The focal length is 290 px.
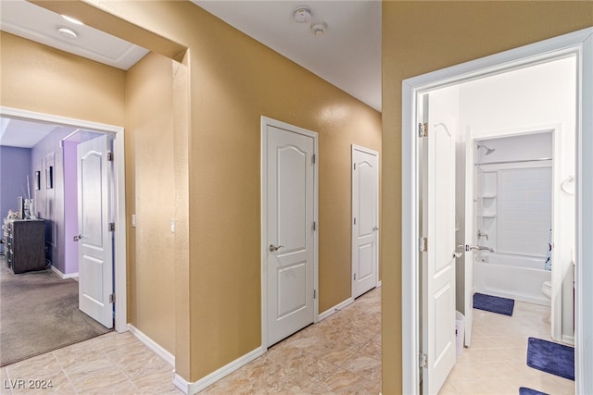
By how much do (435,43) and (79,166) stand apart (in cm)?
397

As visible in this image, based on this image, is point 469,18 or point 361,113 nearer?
point 469,18

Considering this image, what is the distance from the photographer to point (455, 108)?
2496 mm

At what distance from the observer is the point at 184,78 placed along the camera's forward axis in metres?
2.02

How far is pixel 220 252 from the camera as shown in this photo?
2229mm

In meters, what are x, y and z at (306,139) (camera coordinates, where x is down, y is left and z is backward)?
(-0.63, -0.10, -3.08)

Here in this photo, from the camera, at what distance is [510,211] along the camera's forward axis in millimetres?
4359

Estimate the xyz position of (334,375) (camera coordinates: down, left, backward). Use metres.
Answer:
(1.41, -0.31, -2.27)

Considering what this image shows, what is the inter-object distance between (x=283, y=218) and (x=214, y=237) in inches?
31.4

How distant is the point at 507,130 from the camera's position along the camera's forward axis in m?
3.13

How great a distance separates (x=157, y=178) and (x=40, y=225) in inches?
197

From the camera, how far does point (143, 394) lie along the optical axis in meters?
2.06

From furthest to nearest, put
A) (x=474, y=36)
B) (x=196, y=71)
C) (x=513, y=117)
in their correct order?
(x=513, y=117), (x=196, y=71), (x=474, y=36)

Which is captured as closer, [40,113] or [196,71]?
[196,71]

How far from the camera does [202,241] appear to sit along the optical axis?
2.10m

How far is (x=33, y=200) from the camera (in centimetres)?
675

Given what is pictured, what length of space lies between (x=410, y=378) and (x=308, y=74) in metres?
2.88

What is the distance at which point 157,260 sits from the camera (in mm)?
2607

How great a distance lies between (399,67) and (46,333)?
4.05m

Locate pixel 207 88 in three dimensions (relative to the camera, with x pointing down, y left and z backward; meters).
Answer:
(-0.81, 0.66, -2.12)

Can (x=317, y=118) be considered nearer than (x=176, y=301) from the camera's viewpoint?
No

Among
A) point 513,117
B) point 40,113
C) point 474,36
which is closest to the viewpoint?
point 474,36

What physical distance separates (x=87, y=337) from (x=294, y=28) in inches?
138
